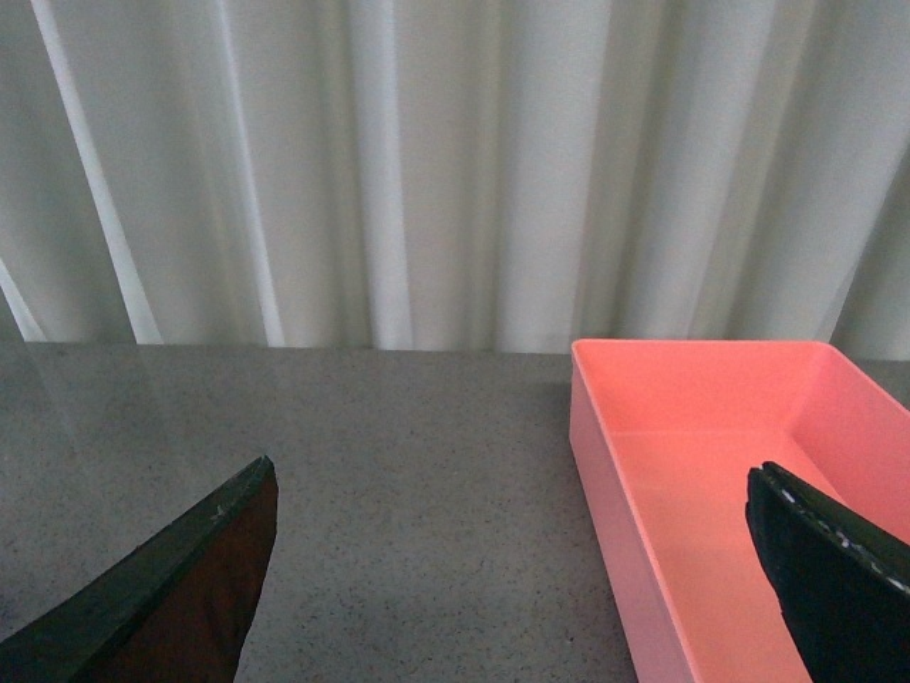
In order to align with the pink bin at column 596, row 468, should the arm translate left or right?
The pink bin at column 596, row 468 is positioned to the gripper's right.
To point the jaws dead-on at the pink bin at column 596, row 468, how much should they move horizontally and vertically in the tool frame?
Aligning the claw with the pink bin at column 596, row 468 in the gripper frame takes 3.9 inches right and 9.0 inches down.
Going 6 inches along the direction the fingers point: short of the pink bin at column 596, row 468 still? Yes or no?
Yes
